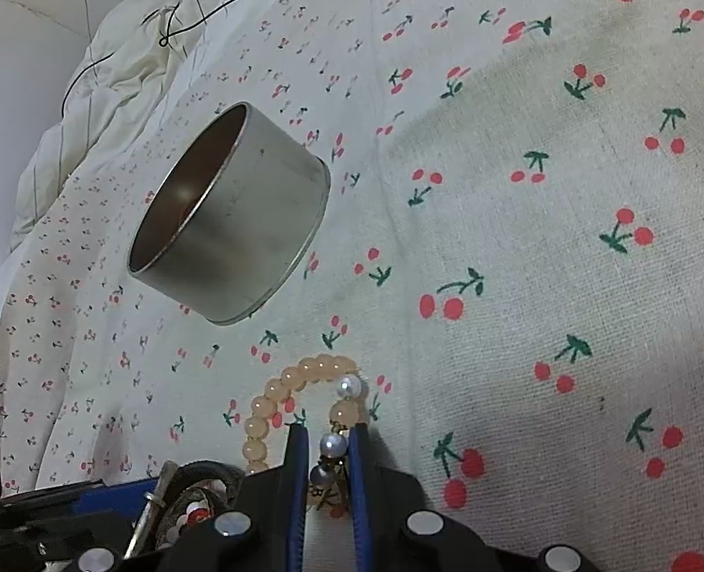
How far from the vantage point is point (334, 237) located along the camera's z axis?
0.516 feet

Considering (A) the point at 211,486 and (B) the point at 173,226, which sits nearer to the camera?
(A) the point at 211,486

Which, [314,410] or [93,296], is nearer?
[314,410]

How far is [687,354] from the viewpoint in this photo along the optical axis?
6.4 cm

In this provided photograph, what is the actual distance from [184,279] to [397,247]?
0.091m

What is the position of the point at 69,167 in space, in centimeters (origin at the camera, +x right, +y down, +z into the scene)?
(-52.2, -23.7, 68.3)

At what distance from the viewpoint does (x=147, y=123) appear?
69.1 centimetres

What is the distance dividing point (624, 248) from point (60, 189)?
880 millimetres

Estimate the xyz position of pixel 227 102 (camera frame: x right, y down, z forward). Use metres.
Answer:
(-0.107, -0.164, 0.354)

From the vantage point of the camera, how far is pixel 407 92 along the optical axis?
6.13 inches

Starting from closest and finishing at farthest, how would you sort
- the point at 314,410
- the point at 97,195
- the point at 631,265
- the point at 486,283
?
1. the point at 631,265
2. the point at 486,283
3. the point at 314,410
4. the point at 97,195

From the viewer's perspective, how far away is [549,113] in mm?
105

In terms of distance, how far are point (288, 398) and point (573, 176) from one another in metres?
0.113

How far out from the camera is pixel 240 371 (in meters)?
0.172

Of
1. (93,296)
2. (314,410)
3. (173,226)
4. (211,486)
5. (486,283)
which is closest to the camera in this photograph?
(486,283)

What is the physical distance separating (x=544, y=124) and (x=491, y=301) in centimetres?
5.2

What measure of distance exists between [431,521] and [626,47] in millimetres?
127

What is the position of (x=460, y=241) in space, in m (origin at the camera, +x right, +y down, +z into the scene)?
(0.029, -0.012, 0.115)

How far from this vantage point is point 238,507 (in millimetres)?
82

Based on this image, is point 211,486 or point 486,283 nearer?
point 486,283

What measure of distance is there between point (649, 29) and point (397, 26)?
13.1 cm

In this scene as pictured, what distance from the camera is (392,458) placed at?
10.4 cm

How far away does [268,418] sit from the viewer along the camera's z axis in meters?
0.152
